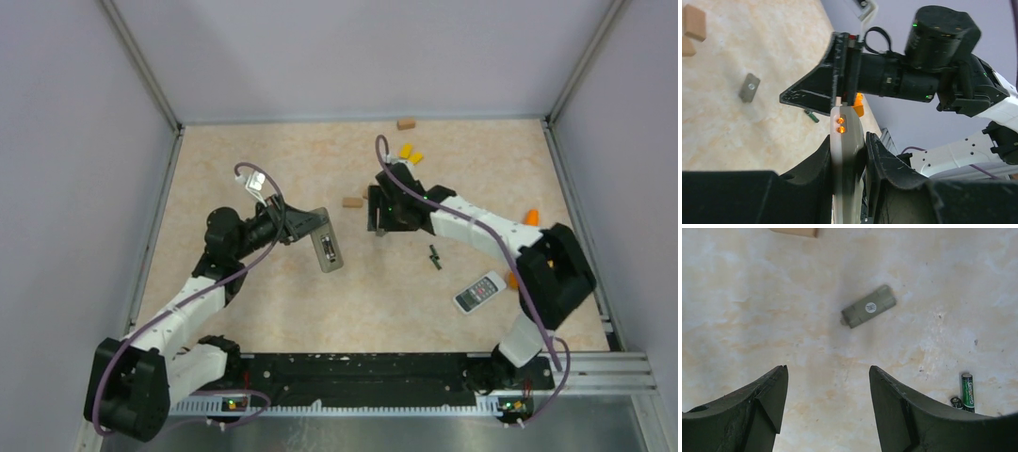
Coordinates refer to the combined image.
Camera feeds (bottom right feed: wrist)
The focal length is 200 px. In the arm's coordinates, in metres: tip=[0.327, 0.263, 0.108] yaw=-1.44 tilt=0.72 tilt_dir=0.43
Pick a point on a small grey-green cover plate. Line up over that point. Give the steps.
Small grey-green cover plate: pixel (868, 306)
Spot straight below the gripper: (847, 345)
Gap right in the image ≈ 0.023 m
Gap up in the image ≈ 0.044 m
Image right, in the arm's axes = (cos(yaw), sin(yaw)) = (cos(-1.44), sin(-1.44)) = (0.130, -0.991)
Image up, in the arm's axes = (-sin(yaw), cos(yaw)) = (0.991, 0.130)
Move = gap right × image right + gap up × image up = 0.023 × (0.130, -0.991) + 0.044 × (0.991, 0.130) = (0.047, -0.017) m
New position = tip + move = (0.327, 0.263) + (0.047, -0.017) = (0.374, 0.246) m
Length of the move = √(0.047² + (-0.017)²) = 0.050 m
Already lined up (within 0.02 m)? 0.050 ≥ 0.02, so no
